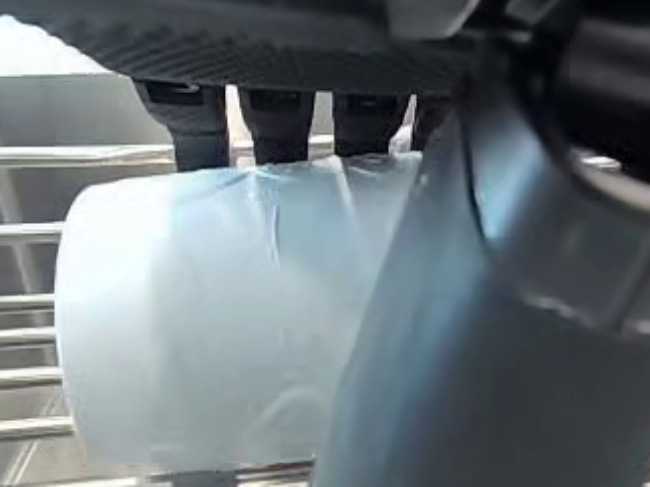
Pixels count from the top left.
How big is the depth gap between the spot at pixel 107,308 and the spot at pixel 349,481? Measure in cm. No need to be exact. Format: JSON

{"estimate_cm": 3}

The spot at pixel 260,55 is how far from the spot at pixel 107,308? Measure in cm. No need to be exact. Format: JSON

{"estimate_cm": 5}

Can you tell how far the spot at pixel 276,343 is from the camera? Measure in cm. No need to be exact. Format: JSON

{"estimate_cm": 10}

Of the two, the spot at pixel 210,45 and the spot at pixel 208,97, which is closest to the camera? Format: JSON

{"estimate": "spot at pixel 210,45"}

